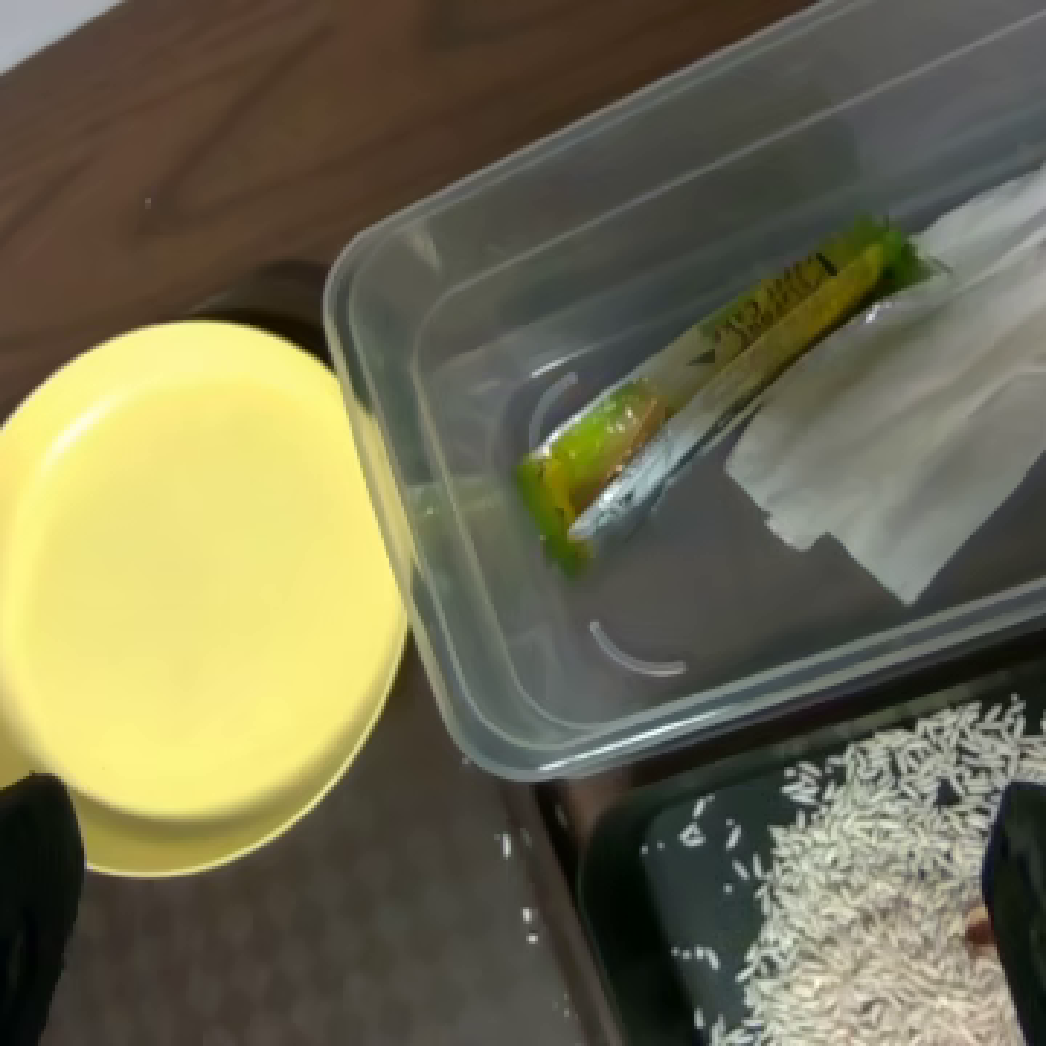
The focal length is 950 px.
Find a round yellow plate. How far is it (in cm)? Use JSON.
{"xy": [169, 620], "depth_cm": 33.1}
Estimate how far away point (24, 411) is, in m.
0.343
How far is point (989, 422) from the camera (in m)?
0.254
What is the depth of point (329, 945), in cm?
29.6
